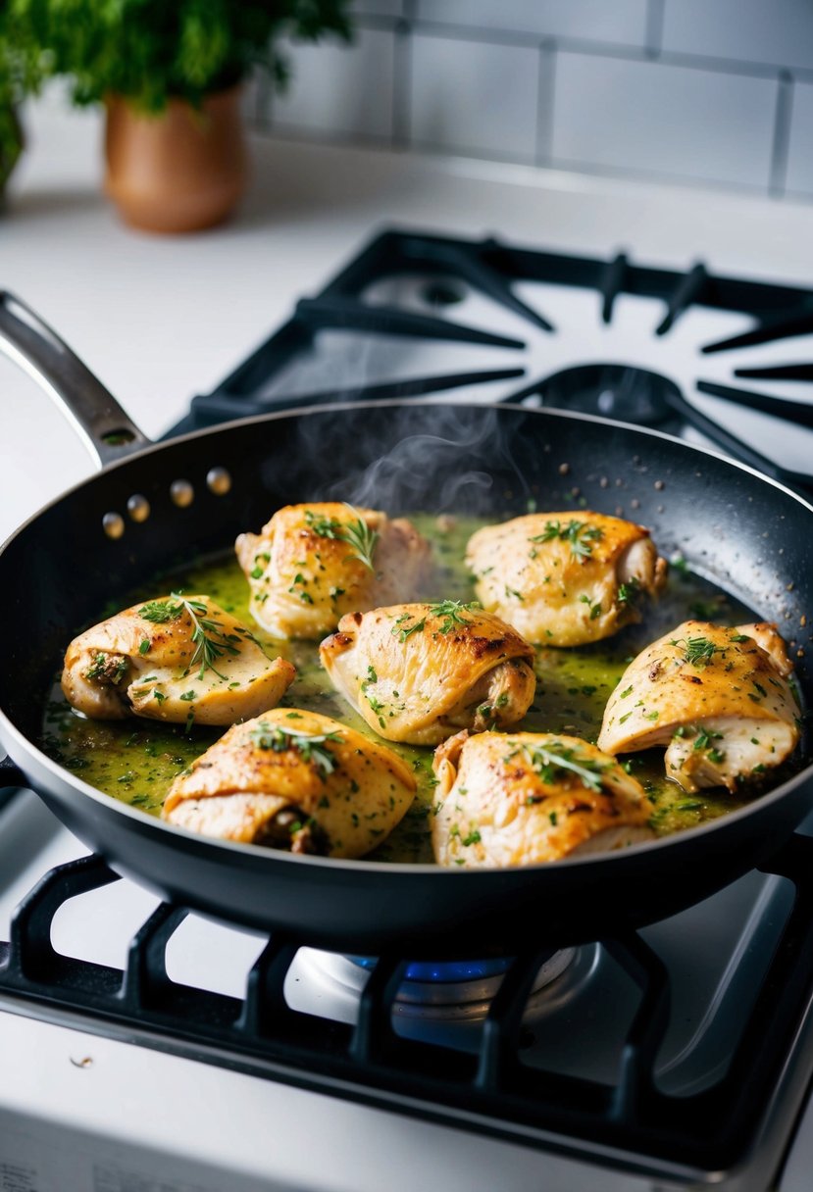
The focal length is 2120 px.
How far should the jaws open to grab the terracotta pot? 84 millimeters
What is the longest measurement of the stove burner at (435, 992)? 103 millimeters
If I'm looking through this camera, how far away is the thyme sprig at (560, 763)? 733 millimeters
